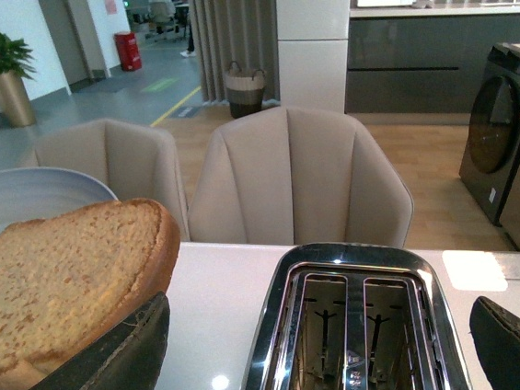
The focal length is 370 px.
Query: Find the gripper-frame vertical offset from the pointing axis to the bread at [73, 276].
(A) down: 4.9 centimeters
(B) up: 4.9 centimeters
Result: (A) down: 4.9 centimeters
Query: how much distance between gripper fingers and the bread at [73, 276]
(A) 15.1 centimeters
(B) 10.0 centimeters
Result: (A) 15.1 centimeters
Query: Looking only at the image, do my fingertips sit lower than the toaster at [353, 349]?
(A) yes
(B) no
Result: (B) no
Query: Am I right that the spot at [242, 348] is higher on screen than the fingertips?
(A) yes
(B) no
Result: (B) no
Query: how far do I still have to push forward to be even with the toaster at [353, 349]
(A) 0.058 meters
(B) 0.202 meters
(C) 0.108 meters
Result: (C) 0.108 meters
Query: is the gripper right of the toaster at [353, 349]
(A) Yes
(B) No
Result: (B) No
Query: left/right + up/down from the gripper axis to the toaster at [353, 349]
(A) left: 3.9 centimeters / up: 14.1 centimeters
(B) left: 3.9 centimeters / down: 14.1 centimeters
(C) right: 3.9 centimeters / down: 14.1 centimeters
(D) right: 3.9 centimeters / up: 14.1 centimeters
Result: (C) right: 3.9 centimeters / down: 14.1 centimeters
